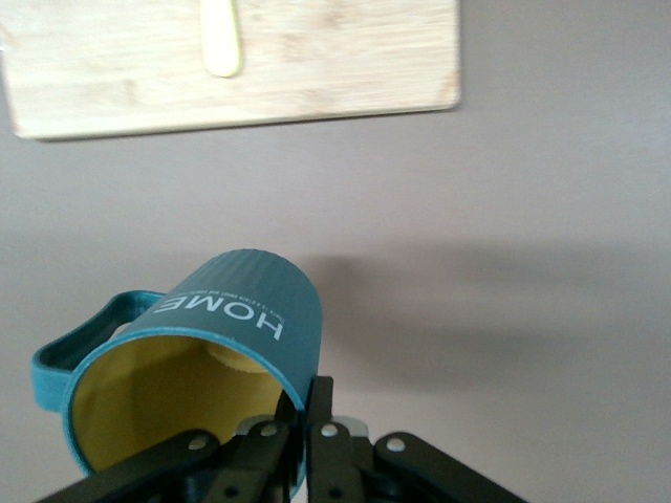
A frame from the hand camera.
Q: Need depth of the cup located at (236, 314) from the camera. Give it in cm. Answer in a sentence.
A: Seen from the camera, the cup located at (236, 314) lies at a depth of 13.6 cm.
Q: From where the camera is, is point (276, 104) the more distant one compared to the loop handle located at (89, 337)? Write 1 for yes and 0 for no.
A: 1
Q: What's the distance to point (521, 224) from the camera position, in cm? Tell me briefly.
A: Point (521, 224) sits 29.4 cm from the camera.
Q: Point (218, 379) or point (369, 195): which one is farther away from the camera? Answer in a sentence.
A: In terms of distance to the camera, between point (218, 379) and point (369, 195) the larger belongs to point (369, 195).
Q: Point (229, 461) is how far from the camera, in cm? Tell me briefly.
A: The camera sees point (229, 461) at a depth of 11.0 cm.
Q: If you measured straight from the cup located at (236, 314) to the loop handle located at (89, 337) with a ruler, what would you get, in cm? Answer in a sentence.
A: Measured point to point, the cup located at (236, 314) and the loop handle located at (89, 337) are 10.6 cm apart.
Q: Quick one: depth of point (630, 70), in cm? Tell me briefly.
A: The depth of point (630, 70) is 27.1 cm.
